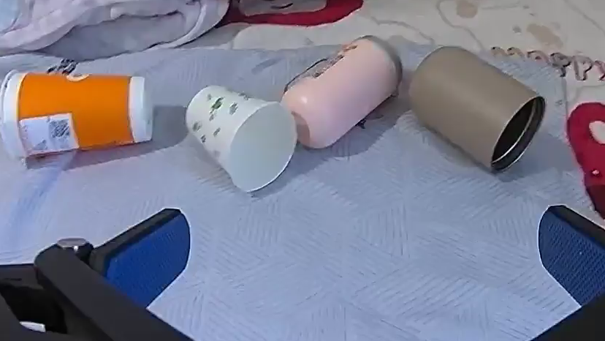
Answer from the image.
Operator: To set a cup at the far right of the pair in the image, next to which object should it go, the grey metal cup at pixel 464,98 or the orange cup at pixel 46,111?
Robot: the grey metal cup
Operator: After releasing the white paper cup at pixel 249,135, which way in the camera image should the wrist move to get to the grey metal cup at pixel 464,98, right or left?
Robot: right
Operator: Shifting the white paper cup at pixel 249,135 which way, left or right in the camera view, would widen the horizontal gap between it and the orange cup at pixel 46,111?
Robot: right
